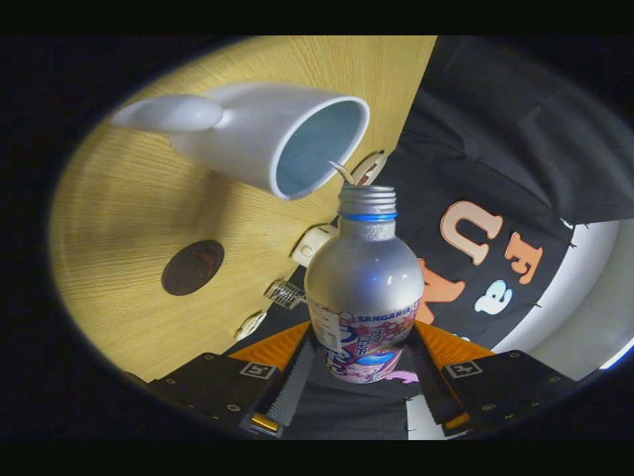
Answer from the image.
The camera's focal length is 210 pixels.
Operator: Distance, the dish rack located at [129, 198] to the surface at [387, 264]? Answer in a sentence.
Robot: I can't tell, because I don't see any dish rack.
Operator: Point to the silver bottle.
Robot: [364, 284]
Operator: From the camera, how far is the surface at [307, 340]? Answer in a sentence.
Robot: It's roughly 0.119 m from the lens.
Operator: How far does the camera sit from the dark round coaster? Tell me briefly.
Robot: Maybe 0.226 m.
